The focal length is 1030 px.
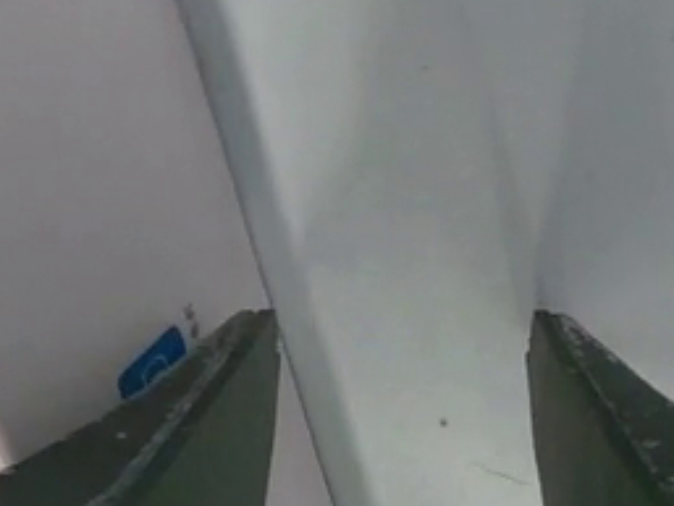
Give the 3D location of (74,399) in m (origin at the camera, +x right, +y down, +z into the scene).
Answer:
(-0.031, 0.017, 0.130)

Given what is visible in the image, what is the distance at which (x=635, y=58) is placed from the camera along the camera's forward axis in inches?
5.59

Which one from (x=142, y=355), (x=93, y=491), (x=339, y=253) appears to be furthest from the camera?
(x=339, y=253)

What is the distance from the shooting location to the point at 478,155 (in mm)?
156

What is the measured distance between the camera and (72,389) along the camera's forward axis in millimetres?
130

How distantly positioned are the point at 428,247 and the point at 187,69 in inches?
1.76

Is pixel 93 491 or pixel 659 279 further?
pixel 659 279

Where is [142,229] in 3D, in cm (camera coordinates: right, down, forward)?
(-2.6, -0.3, 14.7)

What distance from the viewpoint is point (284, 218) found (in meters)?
0.17

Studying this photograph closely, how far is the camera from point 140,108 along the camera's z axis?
0.491 ft

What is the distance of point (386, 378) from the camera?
7.06 inches

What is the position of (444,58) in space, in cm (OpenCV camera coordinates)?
(1.5, -2.8, 15.2)

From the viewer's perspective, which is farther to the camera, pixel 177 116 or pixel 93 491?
pixel 177 116

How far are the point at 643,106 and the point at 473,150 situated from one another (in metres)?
0.03

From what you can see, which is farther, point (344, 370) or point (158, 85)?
point (344, 370)

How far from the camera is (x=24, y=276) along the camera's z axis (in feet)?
0.41

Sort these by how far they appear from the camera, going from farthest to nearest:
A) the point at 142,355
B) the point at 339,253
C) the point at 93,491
the point at 339,253, the point at 142,355, the point at 93,491

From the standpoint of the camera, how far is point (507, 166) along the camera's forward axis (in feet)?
0.51

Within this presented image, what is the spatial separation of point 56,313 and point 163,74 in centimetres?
4.3

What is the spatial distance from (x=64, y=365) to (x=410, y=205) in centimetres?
5.9

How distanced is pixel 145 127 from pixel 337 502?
0.263ft

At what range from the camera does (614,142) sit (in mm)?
148
